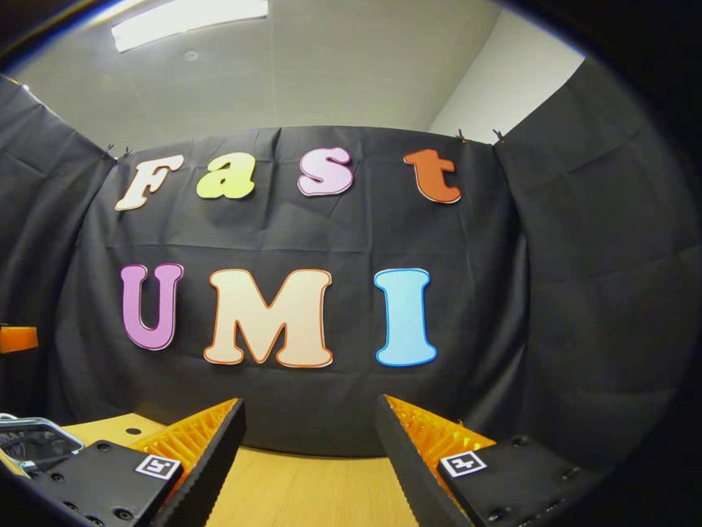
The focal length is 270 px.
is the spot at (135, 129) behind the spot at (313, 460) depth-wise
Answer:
Yep
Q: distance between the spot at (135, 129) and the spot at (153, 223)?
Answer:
231.0 cm
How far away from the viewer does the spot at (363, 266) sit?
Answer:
75.9 cm
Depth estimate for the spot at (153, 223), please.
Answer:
73.7 cm
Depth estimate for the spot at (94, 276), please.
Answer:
62.2 cm
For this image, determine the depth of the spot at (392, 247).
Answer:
79.4 cm
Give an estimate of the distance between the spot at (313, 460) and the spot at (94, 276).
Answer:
105.1 cm
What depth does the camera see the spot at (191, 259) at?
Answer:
69.7 cm
